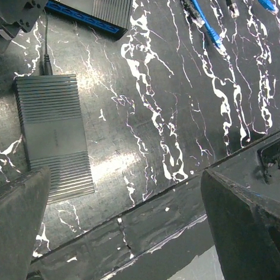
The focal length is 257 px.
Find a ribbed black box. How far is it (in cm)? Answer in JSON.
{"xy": [54, 138], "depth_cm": 28.2}
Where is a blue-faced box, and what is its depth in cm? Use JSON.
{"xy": [90, 10], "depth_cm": 30.4}
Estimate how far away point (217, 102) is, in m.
0.430
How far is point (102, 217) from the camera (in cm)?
33.2
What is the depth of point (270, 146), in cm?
48.2
